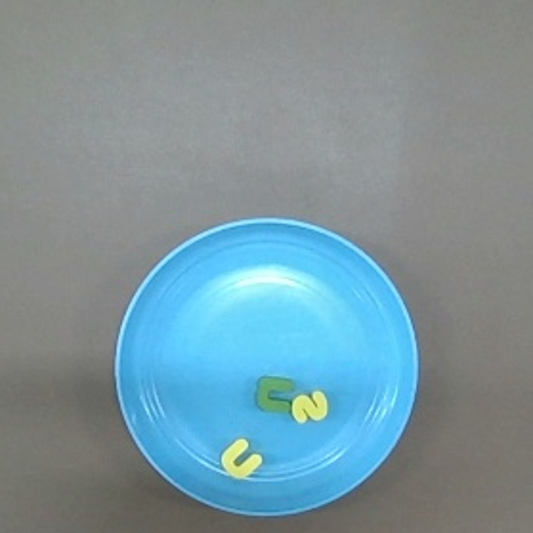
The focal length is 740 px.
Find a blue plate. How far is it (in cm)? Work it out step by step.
Position in the image: (251, 302)
Edges: (161, 472), (372, 262)
Apparent size = sqrt((372 - 161)^2 + (472 - 262)^2) = 298 px
True size: about 19.7 cm
Distance = focal length * true size / apparent size = 740 * 19.7 / 298 = 48.9 cm
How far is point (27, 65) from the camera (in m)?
0.48
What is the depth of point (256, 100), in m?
0.49
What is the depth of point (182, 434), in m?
0.50
